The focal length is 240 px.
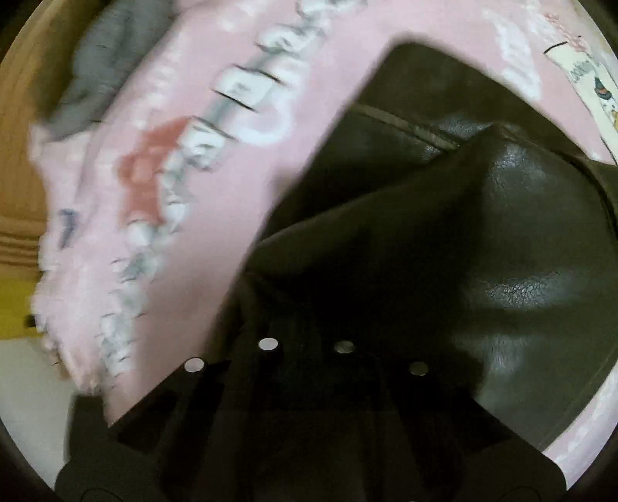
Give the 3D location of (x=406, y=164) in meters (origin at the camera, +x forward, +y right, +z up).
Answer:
(0.151, 0.068, 0.055)

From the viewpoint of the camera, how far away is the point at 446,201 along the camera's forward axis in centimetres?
14.0

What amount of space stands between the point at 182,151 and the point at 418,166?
0.21 metres

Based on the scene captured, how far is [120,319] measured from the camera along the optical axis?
24.4cm

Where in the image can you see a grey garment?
[104,66]

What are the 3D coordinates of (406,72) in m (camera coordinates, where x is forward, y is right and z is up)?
(0.138, 0.075, 0.132)

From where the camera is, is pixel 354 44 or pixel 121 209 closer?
pixel 354 44

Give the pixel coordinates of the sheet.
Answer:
(239, 162)

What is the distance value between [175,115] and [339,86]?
18.6 centimetres

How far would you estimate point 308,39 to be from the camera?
16.5 centimetres

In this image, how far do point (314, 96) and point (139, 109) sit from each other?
0.860 feet

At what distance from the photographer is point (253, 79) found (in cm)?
18.0

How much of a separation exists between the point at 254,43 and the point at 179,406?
297mm

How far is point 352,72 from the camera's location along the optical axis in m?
0.15

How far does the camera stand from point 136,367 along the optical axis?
0.24 metres

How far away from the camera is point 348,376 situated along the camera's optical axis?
0.07 m

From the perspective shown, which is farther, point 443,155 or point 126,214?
point 126,214

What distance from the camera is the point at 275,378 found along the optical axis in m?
0.07

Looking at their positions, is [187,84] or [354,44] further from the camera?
[187,84]
